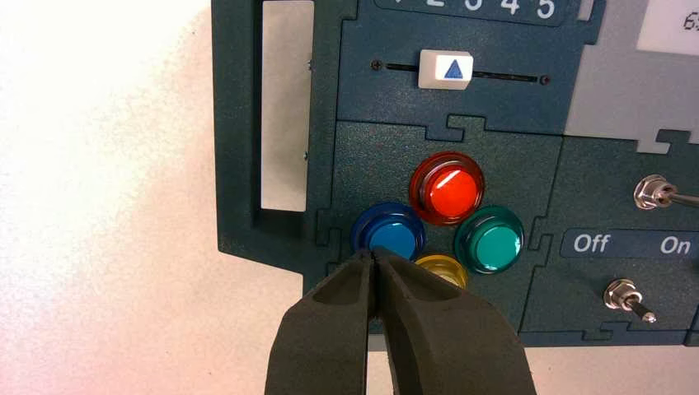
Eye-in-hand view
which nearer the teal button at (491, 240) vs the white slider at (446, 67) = the white slider
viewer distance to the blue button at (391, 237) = 14.9 cm
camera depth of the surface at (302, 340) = 7.2 cm
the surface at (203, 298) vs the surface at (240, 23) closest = the surface at (240, 23)
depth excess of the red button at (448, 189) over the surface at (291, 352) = 7.8 cm
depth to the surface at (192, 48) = 20.7 cm
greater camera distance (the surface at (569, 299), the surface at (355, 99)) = the surface at (569, 299)
